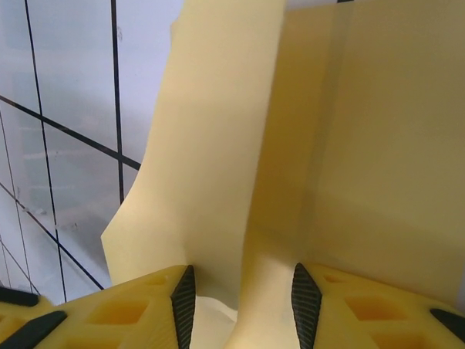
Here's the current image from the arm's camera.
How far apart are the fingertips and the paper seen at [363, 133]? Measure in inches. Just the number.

2

